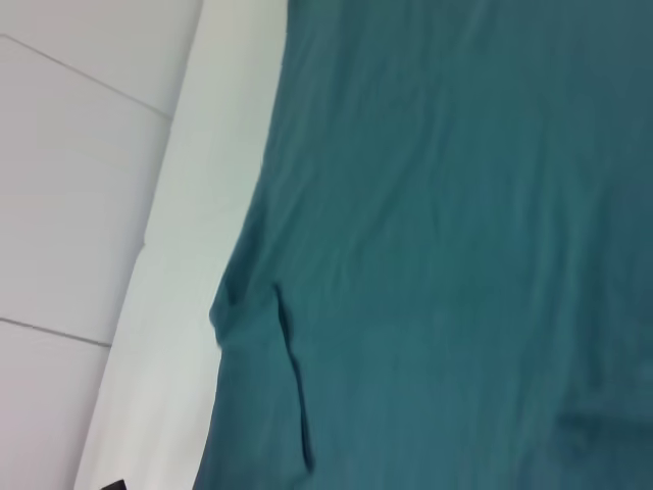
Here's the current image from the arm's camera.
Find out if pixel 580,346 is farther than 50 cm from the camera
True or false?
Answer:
false
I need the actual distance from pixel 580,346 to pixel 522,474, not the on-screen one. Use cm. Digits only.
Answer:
7
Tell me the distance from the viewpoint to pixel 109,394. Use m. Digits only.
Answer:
0.83
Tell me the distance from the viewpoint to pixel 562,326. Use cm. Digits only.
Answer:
33
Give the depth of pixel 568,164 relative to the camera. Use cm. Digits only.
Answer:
36
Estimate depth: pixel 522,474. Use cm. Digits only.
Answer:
32
